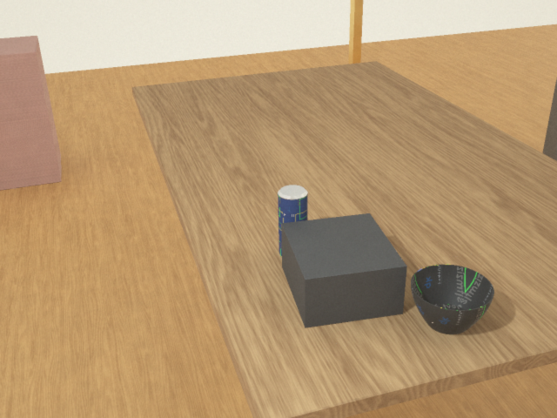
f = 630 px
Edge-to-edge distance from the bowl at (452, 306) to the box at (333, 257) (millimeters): 8
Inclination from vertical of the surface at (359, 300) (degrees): 0
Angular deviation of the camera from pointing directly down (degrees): 62
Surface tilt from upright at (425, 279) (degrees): 18
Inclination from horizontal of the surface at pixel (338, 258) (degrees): 0
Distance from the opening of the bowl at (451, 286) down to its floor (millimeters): 60
